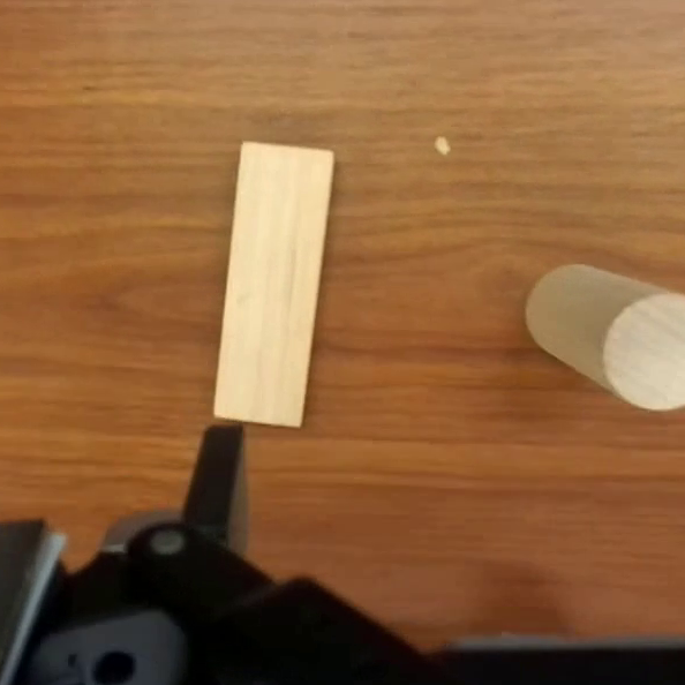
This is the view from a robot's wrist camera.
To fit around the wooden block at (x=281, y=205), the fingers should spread 3 cm.
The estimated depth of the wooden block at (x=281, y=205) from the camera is 27 cm.
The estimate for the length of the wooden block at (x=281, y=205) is 9 cm.
